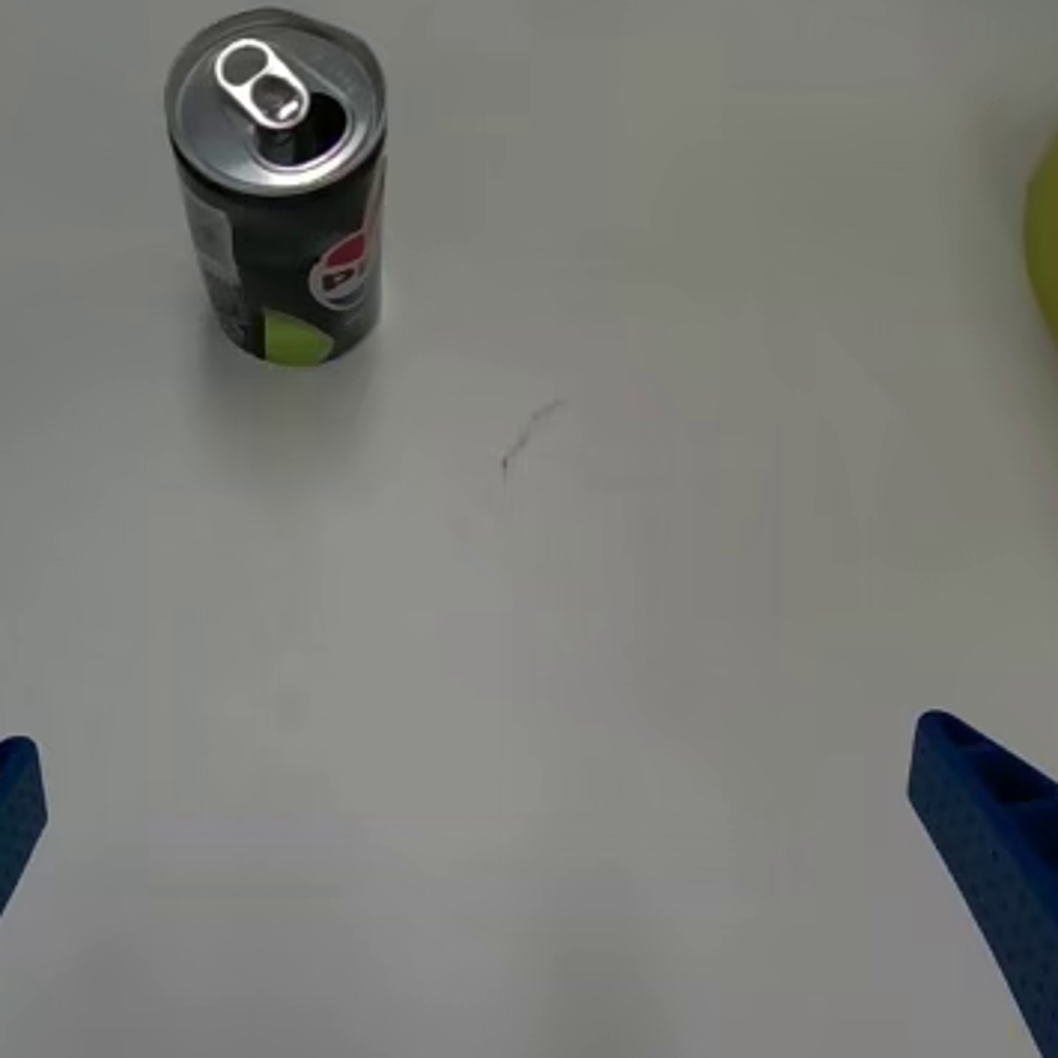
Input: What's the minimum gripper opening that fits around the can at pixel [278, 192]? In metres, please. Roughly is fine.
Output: ~0.05 m.
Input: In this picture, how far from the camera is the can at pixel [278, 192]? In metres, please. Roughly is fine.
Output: ~0.27 m.
